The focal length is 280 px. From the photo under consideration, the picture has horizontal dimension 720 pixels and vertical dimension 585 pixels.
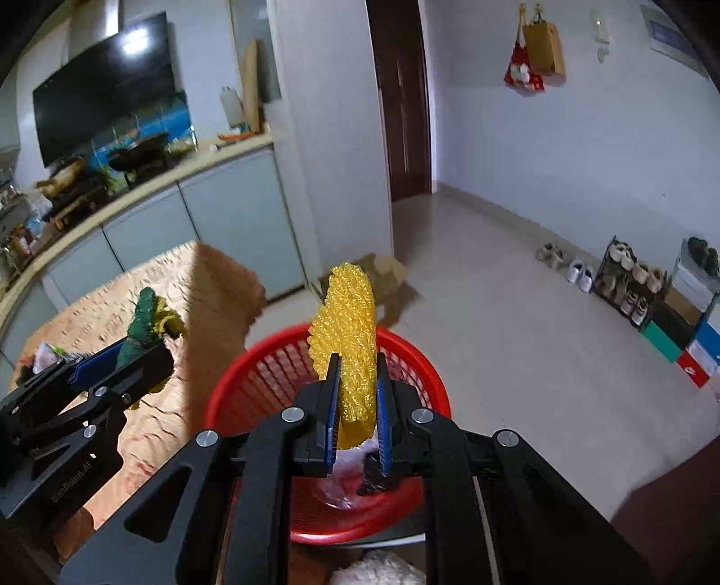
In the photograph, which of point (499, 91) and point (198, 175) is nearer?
point (198, 175)

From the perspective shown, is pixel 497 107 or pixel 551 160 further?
pixel 497 107

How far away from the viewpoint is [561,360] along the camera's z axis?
0.87 metres

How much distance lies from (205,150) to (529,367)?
1.60 metres

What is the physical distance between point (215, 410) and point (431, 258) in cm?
140.0

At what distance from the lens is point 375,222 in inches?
39.97

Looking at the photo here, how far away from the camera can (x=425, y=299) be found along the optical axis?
48.77 inches

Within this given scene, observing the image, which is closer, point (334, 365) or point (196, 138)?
point (334, 365)

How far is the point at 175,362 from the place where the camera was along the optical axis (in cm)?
24.3

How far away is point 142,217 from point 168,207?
11.1 cm

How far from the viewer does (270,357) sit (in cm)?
26.4

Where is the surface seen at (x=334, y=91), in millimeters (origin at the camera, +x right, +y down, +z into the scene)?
(-70, -605, 656)

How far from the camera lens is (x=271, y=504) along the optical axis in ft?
0.14

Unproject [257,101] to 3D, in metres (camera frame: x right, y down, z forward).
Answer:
(-0.370, -0.714, 0.786)

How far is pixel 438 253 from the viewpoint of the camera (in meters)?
1.49

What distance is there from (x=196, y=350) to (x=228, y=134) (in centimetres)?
95.5

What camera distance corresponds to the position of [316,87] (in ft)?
2.05
